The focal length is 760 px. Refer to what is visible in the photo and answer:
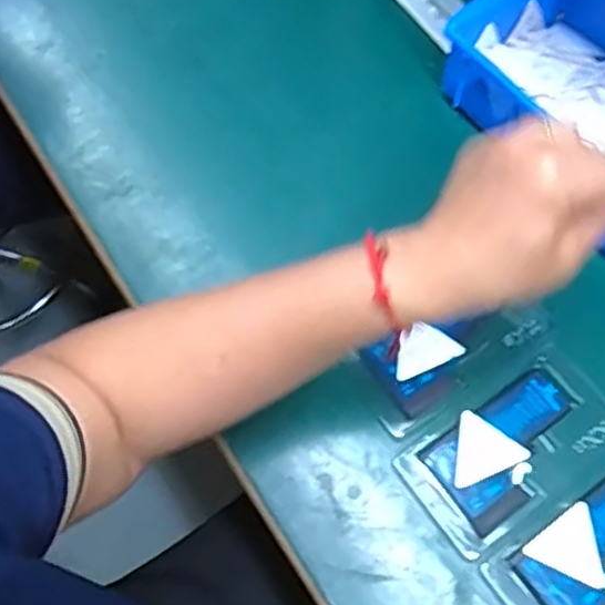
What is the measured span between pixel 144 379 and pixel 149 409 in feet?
0.054

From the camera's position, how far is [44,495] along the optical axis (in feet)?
1.032

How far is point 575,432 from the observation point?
452mm

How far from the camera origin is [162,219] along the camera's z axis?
1.765 feet

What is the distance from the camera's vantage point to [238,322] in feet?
1.283

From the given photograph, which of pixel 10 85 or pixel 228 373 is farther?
pixel 10 85

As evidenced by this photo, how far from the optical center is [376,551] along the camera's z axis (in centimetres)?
43.9

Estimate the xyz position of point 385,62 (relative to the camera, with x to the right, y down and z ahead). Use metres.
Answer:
(0.068, -0.197, 0.624)

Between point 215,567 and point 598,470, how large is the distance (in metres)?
0.313

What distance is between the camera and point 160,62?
23.47 inches

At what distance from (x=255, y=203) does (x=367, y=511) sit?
0.239 meters

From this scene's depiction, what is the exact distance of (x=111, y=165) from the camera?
55.1 centimetres

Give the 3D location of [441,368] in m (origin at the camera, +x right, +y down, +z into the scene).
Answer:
(0.087, 0.041, 0.474)

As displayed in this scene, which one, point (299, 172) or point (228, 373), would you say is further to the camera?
point (299, 172)

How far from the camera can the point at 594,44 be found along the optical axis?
559 millimetres

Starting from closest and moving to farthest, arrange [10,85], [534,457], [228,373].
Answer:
[228,373] → [534,457] → [10,85]

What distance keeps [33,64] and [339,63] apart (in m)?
0.237

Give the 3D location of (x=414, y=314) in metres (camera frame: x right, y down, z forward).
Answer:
(0.055, 0.006, 0.368)

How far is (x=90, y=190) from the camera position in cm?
53.6

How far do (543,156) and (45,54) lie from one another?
416mm

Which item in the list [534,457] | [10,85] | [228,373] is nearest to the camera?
[228,373]

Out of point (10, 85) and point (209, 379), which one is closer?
point (209, 379)

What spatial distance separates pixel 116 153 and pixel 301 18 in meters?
0.199
